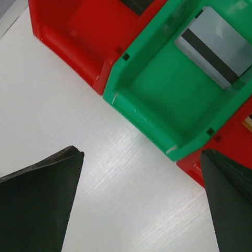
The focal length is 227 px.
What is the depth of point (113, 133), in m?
0.316
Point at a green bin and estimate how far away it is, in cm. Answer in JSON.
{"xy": [144, 113], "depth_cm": 26.4}
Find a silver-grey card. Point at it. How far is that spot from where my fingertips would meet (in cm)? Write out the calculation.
Where the fingertips would meet: pixel (140, 152), depth ≈ 14.9 cm
Silver-grey card: pixel (217, 47), depth ≈ 27.4 cm
Forward = object depth − fingertip depth = 27.4 − 14.9 = 12.5 cm
Right of the fingertips ≈ 9.2 cm
Down from the fingertips ≈ -11.3 cm
Distance = √(forward² + right² + down²) = √(12.5² + 9.2² + (-11.3)²) = 19.2 cm
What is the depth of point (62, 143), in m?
0.325
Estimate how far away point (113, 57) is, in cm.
23.1
